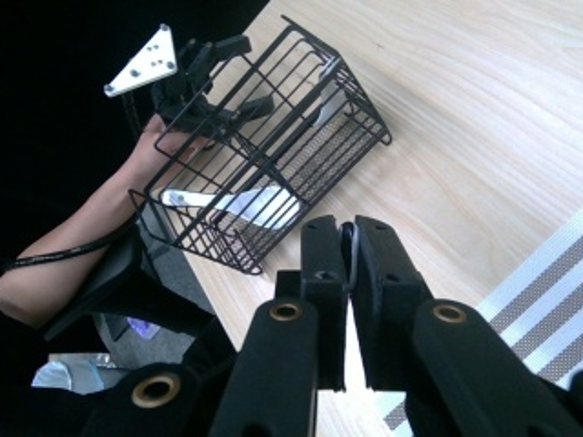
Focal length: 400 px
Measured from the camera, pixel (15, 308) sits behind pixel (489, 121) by 6.1 inches.
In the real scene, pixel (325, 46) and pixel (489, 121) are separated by 6.5 inches, point to point.
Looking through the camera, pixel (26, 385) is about 20.0 inches away.
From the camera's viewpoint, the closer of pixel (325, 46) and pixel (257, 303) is pixel (325, 46).
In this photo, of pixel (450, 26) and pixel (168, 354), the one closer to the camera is pixel (450, 26).
